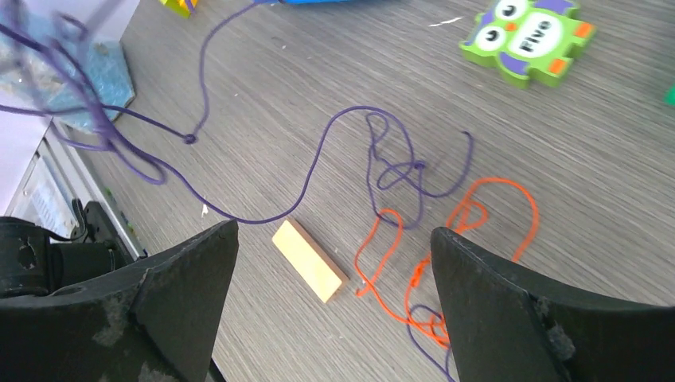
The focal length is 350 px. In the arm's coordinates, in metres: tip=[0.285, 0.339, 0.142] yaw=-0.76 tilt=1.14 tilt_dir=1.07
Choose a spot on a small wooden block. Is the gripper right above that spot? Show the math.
Small wooden block: at (321, 274)
Spot straight below the gripper: (415, 243)
Offset right in the image ~ -0.075 m
Offset up in the image ~ -0.024 m
Image right, in the arm's axes = (cos(yaw), sin(yaw)) = (cos(-0.76), sin(-0.76)) = (0.725, -0.689)
Image up, in the arm's axes = (-sin(yaw), cos(yaw)) = (0.689, 0.725)
Move = offset right * image right + offset up * image up = -0.075 * (0.725, -0.689) + (-0.024) * (0.689, 0.725) = (-0.071, 0.034) m
New position = tip + move = (0.285, 0.339) + (-0.071, 0.034) = (0.214, 0.373) m
Distance to move = sqrt((-0.071)**2 + 0.034**2) = 0.079 m
Lined up (within 0.02 m)? 0.079 >= 0.02, so no
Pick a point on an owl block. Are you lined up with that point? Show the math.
Owl block: at (528, 39)
Spot straight below the gripper: (415, 243)
Offset right in the image ~ 0.087 m
Offset up in the image ~ 0.129 m
Image right, in the arm's axes = (cos(yaw), sin(yaw)) = (cos(-0.76), sin(-0.76)) = (0.725, -0.689)
Image up, in the arm's axes = (-sin(yaw), cos(yaw)) = (0.689, 0.725)
Move = offset right * image right + offset up * image up = 0.087 * (0.725, -0.689) + 0.129 * (0.689, 0.725) = (0.152, 0.034) m
New position = tip + move = (0.285, 0.339) + (0.152, 0.034) = (0.437, 0.373) m
Distance to move = sqrt(0.152**2 + 0.034**2) = 0.156 m
Lined up (within 0.02 m)? 0.156 >= 0.02, so no
